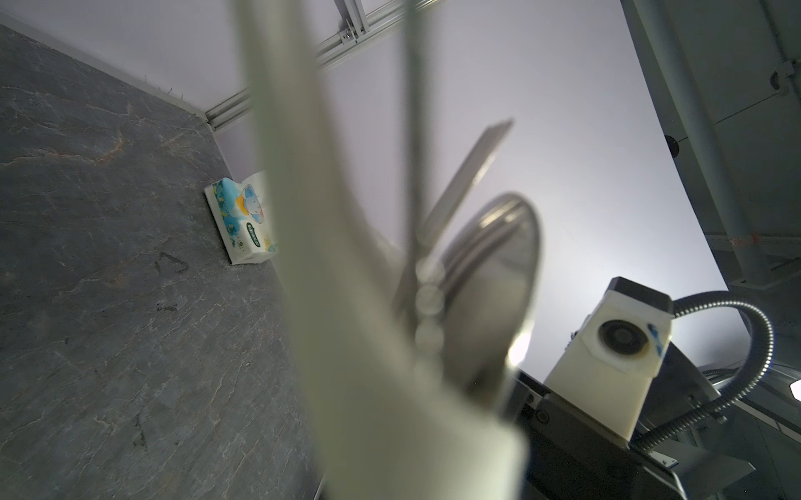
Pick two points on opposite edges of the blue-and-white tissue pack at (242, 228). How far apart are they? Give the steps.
Real size: about 14.2 cm
Opposite edges: (234, 181), (248, 262)
Size in the image = sqrt((248 - 234)^2 + (262 - 181)^2) = 82 px
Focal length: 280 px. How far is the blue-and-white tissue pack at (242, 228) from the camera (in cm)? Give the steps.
Distance from the camera = focal length * real size / size in the image = 280 * 14.2 / 82 = 48.5 cm
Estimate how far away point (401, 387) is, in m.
0.10
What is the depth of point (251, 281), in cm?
53.8
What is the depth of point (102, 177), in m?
0.35
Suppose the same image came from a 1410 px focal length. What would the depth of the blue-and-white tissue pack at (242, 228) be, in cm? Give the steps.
Distance from the camera = focal length * real size / size in the image = 1410 * 14.2 / 82 = 244.2 cm
